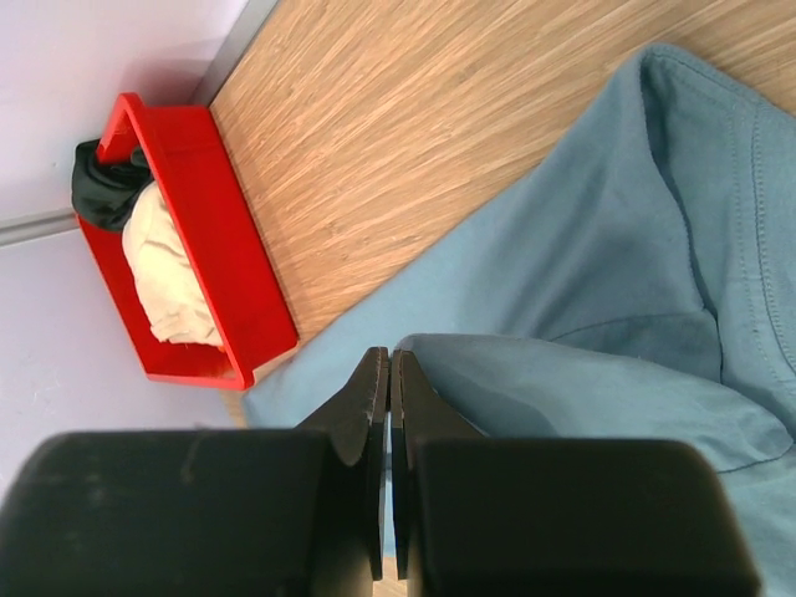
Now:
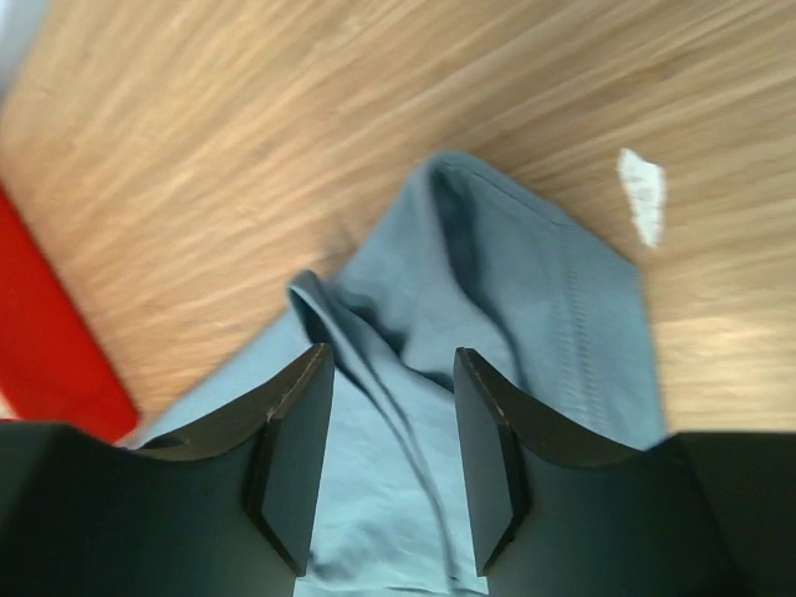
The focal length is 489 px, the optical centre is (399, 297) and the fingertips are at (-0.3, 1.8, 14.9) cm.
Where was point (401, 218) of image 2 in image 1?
[601, 111]
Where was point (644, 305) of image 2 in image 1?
out of view
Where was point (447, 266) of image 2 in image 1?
[646, 151]
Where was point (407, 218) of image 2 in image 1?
[608, 111]
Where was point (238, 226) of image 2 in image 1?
[430, 144]
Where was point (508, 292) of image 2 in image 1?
[693, 173]
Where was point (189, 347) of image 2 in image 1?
[359, 264]
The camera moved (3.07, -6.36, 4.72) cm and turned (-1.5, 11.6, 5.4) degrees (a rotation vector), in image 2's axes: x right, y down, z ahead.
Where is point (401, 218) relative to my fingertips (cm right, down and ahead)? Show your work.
Same point in image 1: (601, 111)
Lens distortion: small
Without the rotation = (601, 111) rotated by (1.5, -11.6, -5.4) degrees = (477, 94)
Shift in y = 94 − 218 = -124 px
Pixels from centre = 94 − 297 = -203 px
Depth = (focal length × move down − pixels from centre × move ahead) / shift = (489 × (-6.36) − (-203) × 4.72) / (-124) = (-3110.04 − (-958.16)) / (-124) = -2151.88 / (-124) = 17.4 cm
Right of the camera = (x − centre x) × depth / focal length = (401 − 399) × 17.4 / 489 = 0.1 cm
Down from the camera = (y − centre y) × depth / focal length = (218 − 297) × 17.4 / 489 = -2.8 cm
From the fingertips = (right, down, depth) − fingertips = (0.1, -2.8, 17.4) − (-0.3, 1.8, 14.9) = (0.4, -4.6, 2.5) cm
Between the fingers? no
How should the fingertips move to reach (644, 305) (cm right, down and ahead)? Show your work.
Same point in image 1: out of view, so can't triangulate
Depth by eye ≈ 15.1 cm
Right of the camera = (x − centre x) × depth / focal length = (644 − 399) × 15.1 / 489 = 7.6 cm
Down from the camera = (y − centre y) × depth / focal length = (305 − 297) × 15.1 / 489 = 0.2 cm
From the fingertips = (right, down, depth) − fingertips = (7.6, 0.2, 15.1) − (-0.3, 1.8, 14.9) = (7.9, -1.6, 0.2) cm
Between the fingers? no
